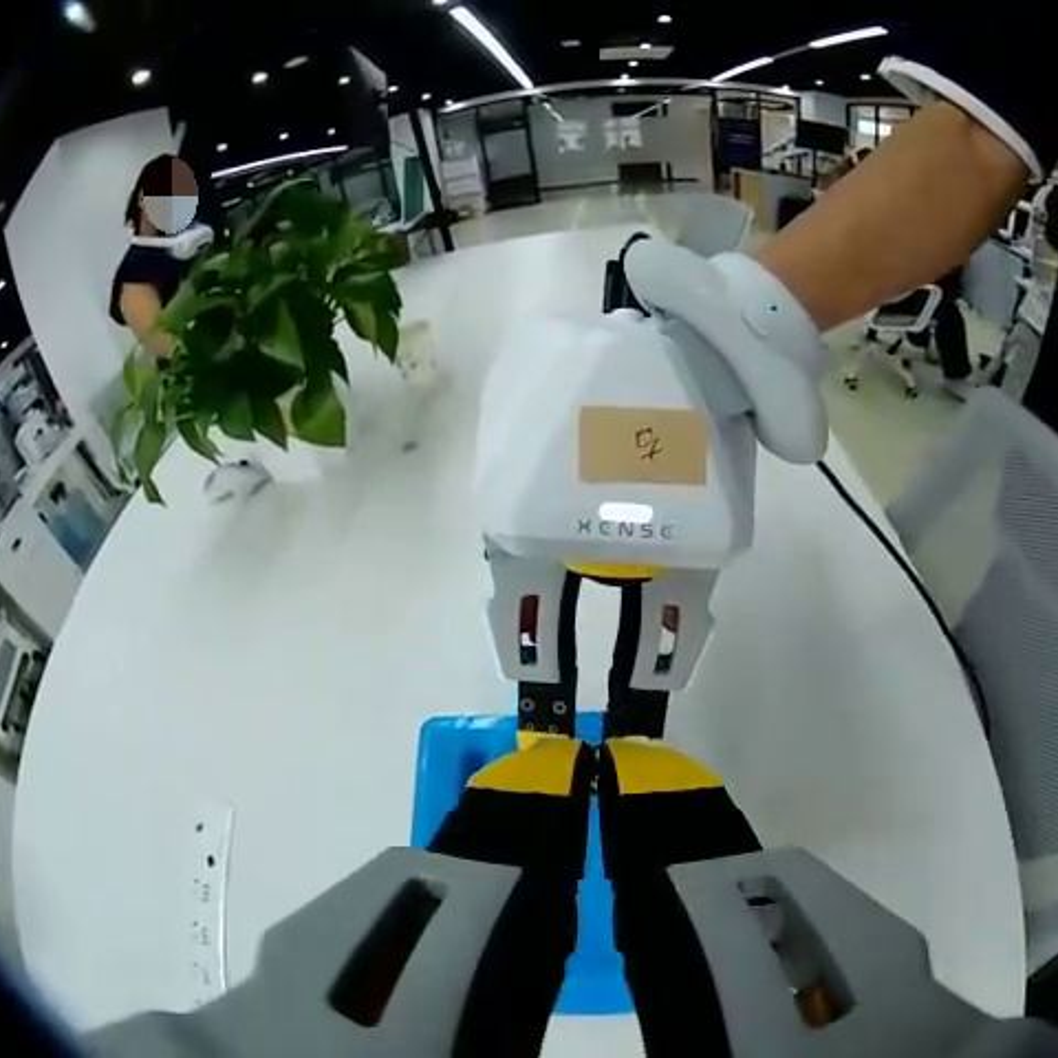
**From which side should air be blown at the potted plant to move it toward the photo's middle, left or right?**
left

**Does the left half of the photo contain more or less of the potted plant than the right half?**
more

